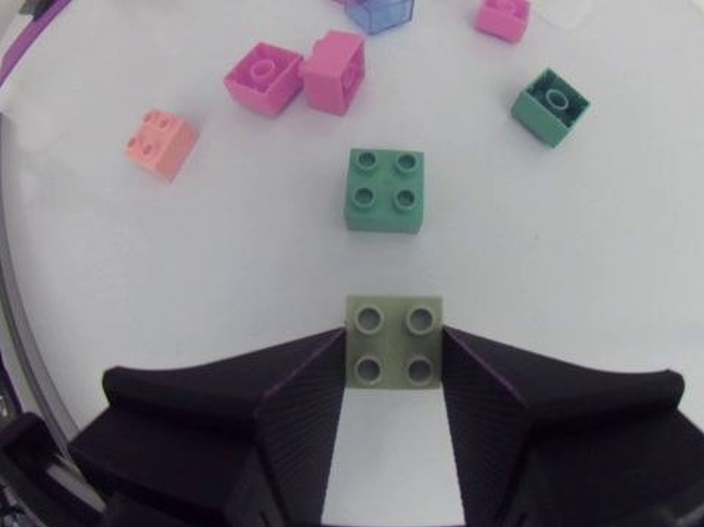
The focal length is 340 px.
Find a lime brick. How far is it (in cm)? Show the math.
Position in the image: (394, 336)
Edge pixels: (393, 297), (393, 388)
Span in the image = 388 − 297 = 91 px
Real span ≈ 2.9 cm
Distance = focal length × real span / span in the image = 340 × 2.9 / 91 = 10.8 cm
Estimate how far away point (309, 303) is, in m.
0.14
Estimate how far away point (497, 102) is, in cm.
16.9
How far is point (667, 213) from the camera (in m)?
0.16
